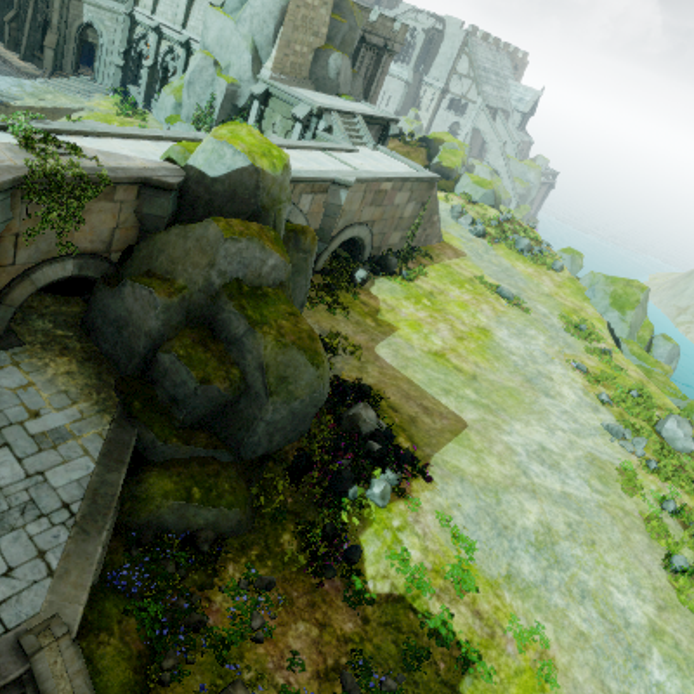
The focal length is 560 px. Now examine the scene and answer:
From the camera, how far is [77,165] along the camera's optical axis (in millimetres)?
14034

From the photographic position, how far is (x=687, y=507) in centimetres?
2081

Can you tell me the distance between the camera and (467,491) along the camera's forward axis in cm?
1731

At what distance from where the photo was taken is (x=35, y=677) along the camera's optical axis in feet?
31.1

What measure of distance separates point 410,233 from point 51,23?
29.1 m

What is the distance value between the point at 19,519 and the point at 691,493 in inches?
867

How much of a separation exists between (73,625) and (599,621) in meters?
13.1

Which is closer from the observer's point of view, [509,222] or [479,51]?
[509,222]

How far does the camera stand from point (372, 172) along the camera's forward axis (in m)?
25.5

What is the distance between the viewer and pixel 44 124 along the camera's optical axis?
626 inches

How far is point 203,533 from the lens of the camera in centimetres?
1393

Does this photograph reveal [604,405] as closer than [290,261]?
No

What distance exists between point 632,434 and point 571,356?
18.4 ft

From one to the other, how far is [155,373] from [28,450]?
3590 millimetres

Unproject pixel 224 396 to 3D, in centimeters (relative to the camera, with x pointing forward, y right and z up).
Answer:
(1438, -322, -122)

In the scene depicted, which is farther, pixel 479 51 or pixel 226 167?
pixel 479 51

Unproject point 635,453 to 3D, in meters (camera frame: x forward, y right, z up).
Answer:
(22.83, 11.09, -3.98)

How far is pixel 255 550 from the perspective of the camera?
560 inches

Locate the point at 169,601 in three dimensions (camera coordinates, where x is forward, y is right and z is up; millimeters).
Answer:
(12496, -3954, -5505)

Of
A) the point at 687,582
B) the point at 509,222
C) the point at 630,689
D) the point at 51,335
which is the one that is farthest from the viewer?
the point at 509,222

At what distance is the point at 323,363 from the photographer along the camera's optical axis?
15.1 m

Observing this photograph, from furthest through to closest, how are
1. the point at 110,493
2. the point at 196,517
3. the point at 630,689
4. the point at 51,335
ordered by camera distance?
the point at 51,335 > the point at 630,689 > the point at 196,517 > the point at 110,493

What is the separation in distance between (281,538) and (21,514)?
6.08 meters
